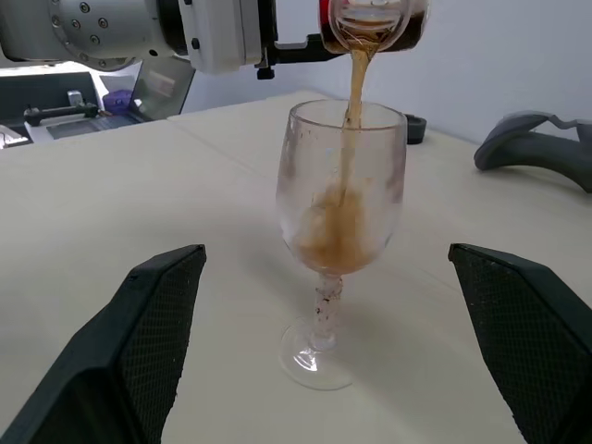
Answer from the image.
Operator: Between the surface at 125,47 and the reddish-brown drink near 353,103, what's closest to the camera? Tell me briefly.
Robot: Going with the reddish-brown drink near 353,103.
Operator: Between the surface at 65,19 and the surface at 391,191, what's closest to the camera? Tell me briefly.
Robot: Going with the surface at 391,191.
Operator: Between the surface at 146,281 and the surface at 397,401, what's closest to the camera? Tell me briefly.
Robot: Going with the surface at 146,281.
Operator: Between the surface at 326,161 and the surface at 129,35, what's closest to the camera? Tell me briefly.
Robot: Going with the surface at 326,161.
